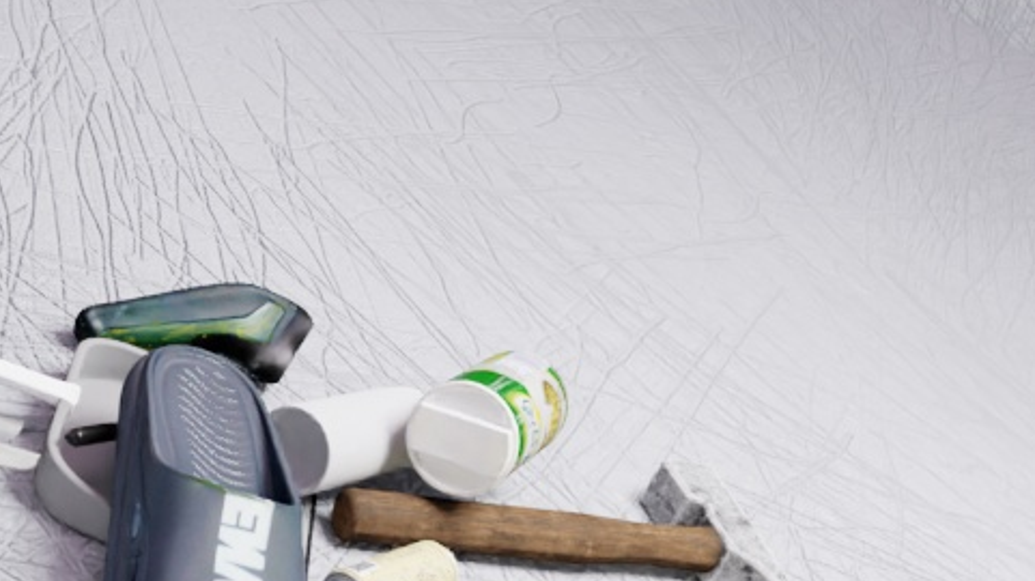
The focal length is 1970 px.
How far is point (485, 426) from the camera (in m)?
1.141
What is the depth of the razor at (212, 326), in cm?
121.6
